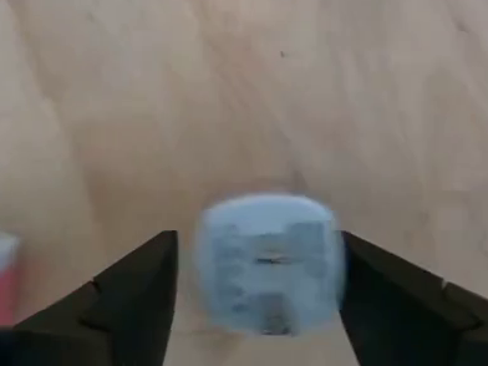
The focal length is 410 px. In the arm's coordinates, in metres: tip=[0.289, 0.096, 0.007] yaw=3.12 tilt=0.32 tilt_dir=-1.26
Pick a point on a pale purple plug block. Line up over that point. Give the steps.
Pale purple plug block: at (264, 262)
Spot straight below the gripper: (253, 245)
Offset right in the image ≈ 0.002 m
Offset up in the image ≈ 0.001 m
Image right, in the arm's axes = (cos(yaw), sin(yaw)) = (cos(3.12), sin(3.12)) = (-1.000, 0.022)
Image up, in the arm's axes = (-sin(yaw), cos(yaw)) = (-0.022, -1.000)
Move = offset right × image right + offset up × image up = 0.002 × (-1.000, 0.022) + 0.001 × (-0.022, -1.000) = (-0.002, -0.001) m
Target = tip + move = (0.289, 0.096) + (-0.002, -0.001) = (0.287, 0.095) m
Distance to move = √((-0.002)² + (-0.001)²) = 0.002 m
Lined up already (within 0.02 m)? 0.002 < 0.02, so yes
